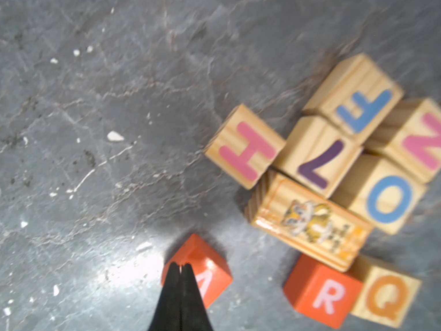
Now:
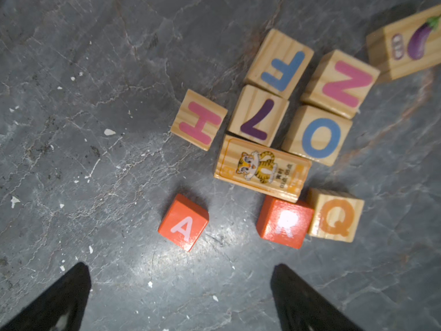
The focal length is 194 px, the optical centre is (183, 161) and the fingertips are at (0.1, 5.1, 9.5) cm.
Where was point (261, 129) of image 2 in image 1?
[323, 175]
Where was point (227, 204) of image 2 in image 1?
[253, 256]
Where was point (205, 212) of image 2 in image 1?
[225, 264]
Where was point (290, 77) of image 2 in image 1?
[369, 119]
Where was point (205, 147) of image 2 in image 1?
[248, 184]
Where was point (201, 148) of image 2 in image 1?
[241, 184]
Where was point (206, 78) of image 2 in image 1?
[258, 94]
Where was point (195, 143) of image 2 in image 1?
[235, 176]
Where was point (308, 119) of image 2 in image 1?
[380, 175]
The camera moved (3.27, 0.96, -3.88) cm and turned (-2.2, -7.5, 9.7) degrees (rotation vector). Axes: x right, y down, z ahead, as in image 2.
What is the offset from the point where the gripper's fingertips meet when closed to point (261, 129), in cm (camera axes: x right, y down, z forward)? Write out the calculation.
Same point in image 1: (323, 175)
Lens distortion: small
Without the rotation = (323, 175) rotated by (2.2, 7.5, -9.7) degrees = (366, 140)
Disparity in x = 366 - 261 = 105 px
Pixels from centre = 366 - 183 = 183 px
Depth = (focal length · move right - pixels from centre · move ahead) / disparity = (194 · 3.27 - 183 · (-3.88)) / 105 = (634.38 - (-710.04)) / 105 = 1344.42 / 105 = 12.8 cm
Right of the camera = (x - centre x) · depth / focal length = (261 - 183) · 12.8 / 194 = 5.1 cm
Down from the camera = (y - centre y) · depth / focal length = (129 - 161) · 12.8 / 194 = -2.1 cm
From the fingertips = (right, down, depth) - fingertips = (5.1, -2.1, 12.8) - (0.1, 5.1, 9.5) = (5.0, -7.2, 3.3) cm
Between the fingers? no
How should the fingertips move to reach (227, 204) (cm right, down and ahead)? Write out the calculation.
Same point in image 1: (253, 256)
Lens distortion: small
Without the rotation = (253, 256) rotated by (2.2, 7.5, -9.7) degrees = (297, 237)
Disparity in x = 297 - 227 = 70 px
Pixels from centre = 297 - 183 = 114 px
Depth = (focal length · move right - pixels from centre · move ahead) / disparity = (194 · 3.27 - 114 · (-3.88)) / 70 = (634.38 - (-442.32)) / 70 = 1076.7 / 70 = 15.4 cm
Right of the camera ≈ 3.5 cm
Down from the camera ≈ 3.2 cm
From the fingertips = (right, down, depth) - fingertips = (3.5, 3.2, 15.4) - (0.1, 5.1, 9.5) = (3.4, -1.9, 5.9) cm
Between the fingers? no
